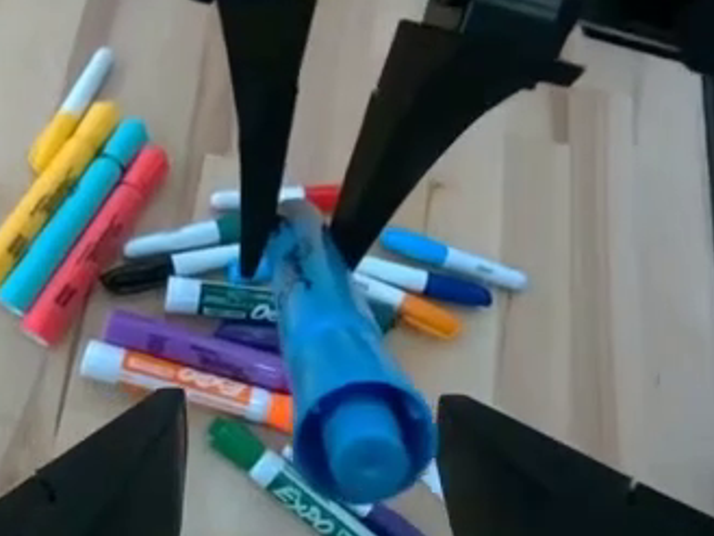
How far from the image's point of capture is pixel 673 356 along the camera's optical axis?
1.422ft

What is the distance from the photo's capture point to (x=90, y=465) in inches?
2.92

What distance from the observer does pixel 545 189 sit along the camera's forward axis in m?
0.449

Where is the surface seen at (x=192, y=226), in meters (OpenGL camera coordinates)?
(-0.087, 0.022, -0.362)

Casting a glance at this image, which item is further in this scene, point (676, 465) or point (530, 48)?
point (676, 465)

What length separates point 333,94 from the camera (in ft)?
1.412

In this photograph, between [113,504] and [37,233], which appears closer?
[113,504]

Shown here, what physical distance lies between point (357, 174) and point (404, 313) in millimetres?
209

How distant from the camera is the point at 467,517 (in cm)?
9.6

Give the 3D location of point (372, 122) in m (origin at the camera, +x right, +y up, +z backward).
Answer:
(0.003, 0.037, -0.185)

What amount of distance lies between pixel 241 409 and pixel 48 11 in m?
0.259

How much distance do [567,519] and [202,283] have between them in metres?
0.292

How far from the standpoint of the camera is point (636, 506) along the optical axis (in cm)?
7.5

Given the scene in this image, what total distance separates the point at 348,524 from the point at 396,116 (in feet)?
0.732

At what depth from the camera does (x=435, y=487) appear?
354mm

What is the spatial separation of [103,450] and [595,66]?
0.481 meters

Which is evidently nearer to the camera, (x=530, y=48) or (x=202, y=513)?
(x=530, y=48)

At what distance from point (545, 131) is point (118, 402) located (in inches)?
12.14

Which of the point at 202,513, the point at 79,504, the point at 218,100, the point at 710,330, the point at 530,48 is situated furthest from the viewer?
the point at 710,330

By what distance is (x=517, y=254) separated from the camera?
16.81 inches

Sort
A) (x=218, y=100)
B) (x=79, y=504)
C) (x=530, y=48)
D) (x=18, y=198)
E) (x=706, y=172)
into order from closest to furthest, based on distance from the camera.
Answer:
(x=79, y=504) → (x=530, y=48) → (x=18, y=198) → (x=218, y=100) → (x=706, y=172)

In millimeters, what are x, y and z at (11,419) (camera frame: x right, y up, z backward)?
(-165, -73, -312)

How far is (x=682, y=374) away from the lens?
0.431 metres
